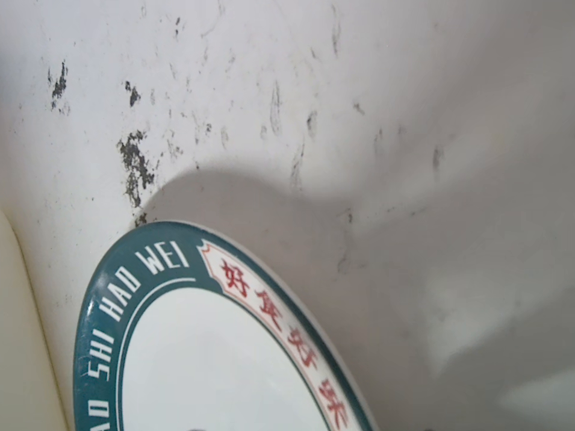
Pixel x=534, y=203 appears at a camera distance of 8.3 centimetres.
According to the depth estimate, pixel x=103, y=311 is 18.5 centimetres from the camera.
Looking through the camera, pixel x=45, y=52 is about 24.4 centimetres away.
